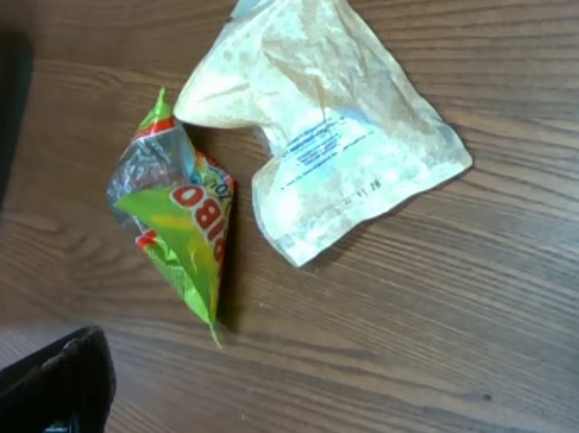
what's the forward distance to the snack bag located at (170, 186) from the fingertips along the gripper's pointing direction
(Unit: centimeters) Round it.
28

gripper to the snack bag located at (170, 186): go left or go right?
left

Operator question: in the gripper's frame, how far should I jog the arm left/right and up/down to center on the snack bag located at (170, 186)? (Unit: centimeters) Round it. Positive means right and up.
(-15, -11)

